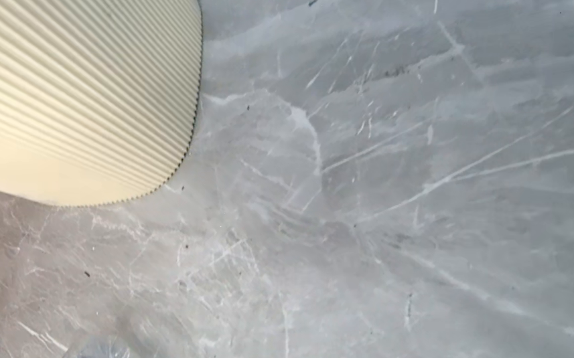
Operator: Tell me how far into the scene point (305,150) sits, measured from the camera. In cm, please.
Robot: 32.3
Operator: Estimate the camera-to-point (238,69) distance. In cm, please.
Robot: 36.2
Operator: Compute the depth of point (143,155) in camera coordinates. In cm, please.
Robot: 31.4
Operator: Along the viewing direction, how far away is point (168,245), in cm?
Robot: 33.7
